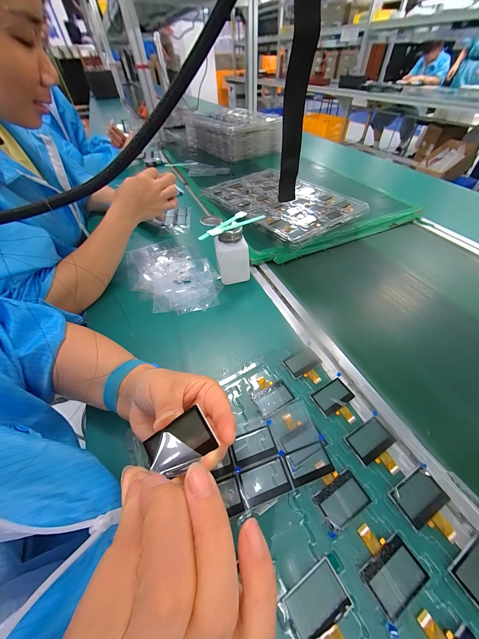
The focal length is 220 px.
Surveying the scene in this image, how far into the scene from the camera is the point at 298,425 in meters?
0.25

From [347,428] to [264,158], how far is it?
93.6cm

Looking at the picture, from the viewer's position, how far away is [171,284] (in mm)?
422

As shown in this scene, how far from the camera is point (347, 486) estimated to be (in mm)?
216

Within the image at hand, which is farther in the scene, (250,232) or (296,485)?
(250,232)

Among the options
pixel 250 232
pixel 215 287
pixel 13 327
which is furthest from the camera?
pixel 250 232

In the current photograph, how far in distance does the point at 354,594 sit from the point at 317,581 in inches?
1.08

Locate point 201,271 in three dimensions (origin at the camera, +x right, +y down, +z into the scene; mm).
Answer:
(-74, -97, 443)

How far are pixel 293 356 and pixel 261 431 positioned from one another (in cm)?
10.9

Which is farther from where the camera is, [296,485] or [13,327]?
[13,327]

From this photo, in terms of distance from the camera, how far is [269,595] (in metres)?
0.09

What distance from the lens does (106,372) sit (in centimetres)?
24.9

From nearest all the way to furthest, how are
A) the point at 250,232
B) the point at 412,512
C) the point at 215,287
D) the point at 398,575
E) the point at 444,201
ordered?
the point at 398,575 → the point at 412,512 → the point at 215,287 → the point at 250,232 → the point at 444,201

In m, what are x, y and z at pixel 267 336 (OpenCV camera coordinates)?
(0.044, 0.024, 0.338)

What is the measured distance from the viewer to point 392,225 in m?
0.52

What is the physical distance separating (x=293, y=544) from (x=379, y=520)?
8.0cm

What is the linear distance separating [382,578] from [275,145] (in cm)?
109.2

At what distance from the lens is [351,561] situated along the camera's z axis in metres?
0.18

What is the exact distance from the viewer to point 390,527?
196mm

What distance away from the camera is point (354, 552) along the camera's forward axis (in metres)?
0.19

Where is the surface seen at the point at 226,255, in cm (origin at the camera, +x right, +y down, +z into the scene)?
(-2.0, -10.9, 37.2)

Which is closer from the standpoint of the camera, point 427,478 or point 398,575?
point 398,575

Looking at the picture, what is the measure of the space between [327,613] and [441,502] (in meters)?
0.14
